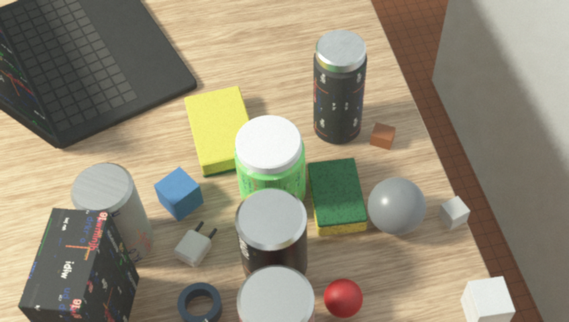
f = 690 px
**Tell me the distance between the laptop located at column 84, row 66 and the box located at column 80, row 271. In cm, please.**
About 41.7 cm, straight-line.

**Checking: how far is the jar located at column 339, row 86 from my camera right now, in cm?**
About 79.2 cm.

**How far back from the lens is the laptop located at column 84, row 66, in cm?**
Approximately 96.9 cm.

